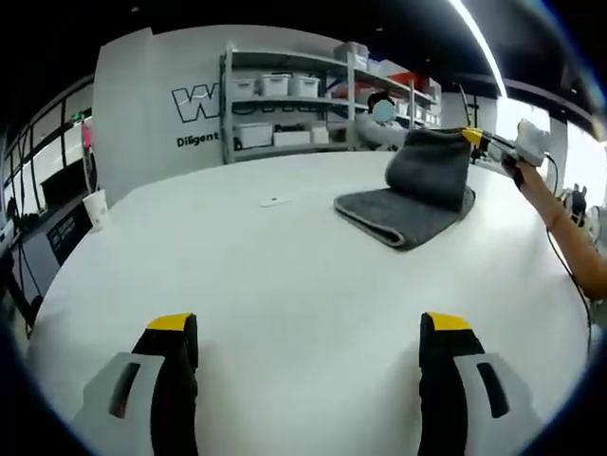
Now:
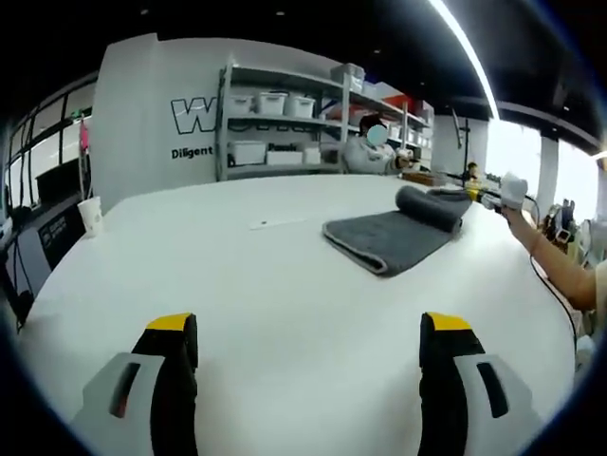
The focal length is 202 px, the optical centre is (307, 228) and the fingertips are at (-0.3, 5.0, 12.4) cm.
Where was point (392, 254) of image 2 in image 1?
[408, 227]
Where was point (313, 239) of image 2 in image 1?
[324, 214]
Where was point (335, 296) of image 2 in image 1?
[349, 271]
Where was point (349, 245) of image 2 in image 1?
[363, 218]
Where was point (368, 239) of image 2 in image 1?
[383, 212]
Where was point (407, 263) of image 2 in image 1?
[424, 236]
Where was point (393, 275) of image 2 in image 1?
[410, 249]
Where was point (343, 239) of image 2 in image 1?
[357, 213]
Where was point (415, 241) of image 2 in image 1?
[432, 213]
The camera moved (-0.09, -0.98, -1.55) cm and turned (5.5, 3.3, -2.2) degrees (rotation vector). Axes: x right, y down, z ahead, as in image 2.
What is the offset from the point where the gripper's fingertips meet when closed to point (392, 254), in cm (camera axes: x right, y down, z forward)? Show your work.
Match in image 1: (408, 227)
Lens distortion: small
Corrected for the turn = (408, 227) rotated by (-5.5, -3.3, 2.2) degrees = (394, 250)
Parallax in y = 250 − 254 = -4 px, too small to triangulate
Estimated depth ≈ 26.1 cm
Right of the camera ≈ 11.7 cm
Down from the camera ≈ 3.6 cm
From the fingertips = (right, down, depth) − fingertips = (11.7, 3.6, 26.1) − (-0.3, 5.0, 12.4) = (12.0, -1.4, 13.7) cm
Between the fingers? no
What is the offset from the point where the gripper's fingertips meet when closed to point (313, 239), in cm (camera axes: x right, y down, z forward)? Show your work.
Match in image 1: (324, 214)
Lens distortion: small
Corrected for the turn = (324, 214) rotated by (-5.5, -3.3, 2.2) degrees = (312, 234)
Parallax in y = 234 − 239 = -5 px, too small to triangulate
Estimated depth ≈ 32.9 cm
Right of the camera = (x − centre x) × depth ÷ focal length = (313 − 307) × 32.9 ÷ 202 = 1.0 cm
Down from the camera = (y − centre y) × depth ÷ focal length = (239 − 228) × 32.9 ÷ 202 = 1.8 cm
From the fingertips = (right, down, depth) − fingertips = (1.0, 1.8, 32.9) − (-0.3, 5.0, 12.4) = (1.3, -3.2, 20.5) cm
Between the fingers? no
